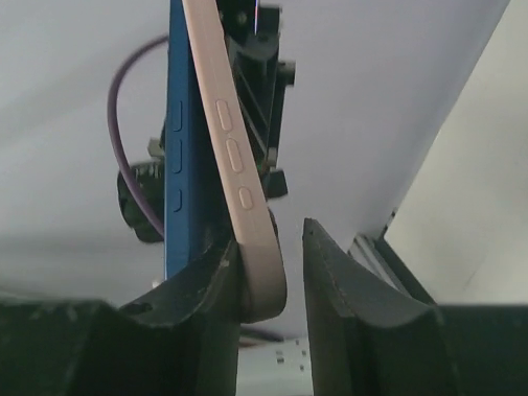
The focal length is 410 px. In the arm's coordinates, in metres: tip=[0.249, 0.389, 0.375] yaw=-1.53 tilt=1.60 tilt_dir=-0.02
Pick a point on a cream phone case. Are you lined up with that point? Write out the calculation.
Cream phone case: at (265, 296)
Going straight down, the gripper lands: right of the image
Error right in the image ≈ 0.011 m (measured in the arm's xy plane; from this camera angle, the point appears left of the landing spot)
Error up in the image ≈ -0.034 m
Image right, in the arm's axes = (cos(yaw), sin(yaw)) = (cos(-1.53), sin(-1.53)) = (0.041, -0.999)
Image up, in the arm's axes = (-sin(yaw), cos(yaw)) = (0.999, 0.041)
Move = error right × image right + error up × image up = 0.011 × (0.041, -0.999) + (-0.034) × (0.999, 0.041) = (-0.034, -0.012) m
Goal = tip + move = (0.249, 0.389) + (-0.034, -0.012) = (0.215, 0.377) m
Distance to move = √((-0.034)² + (-0.012)²) = 0.036 m
Lined up (within 0.02 m)? 0.036 ≥ 0.02, so no
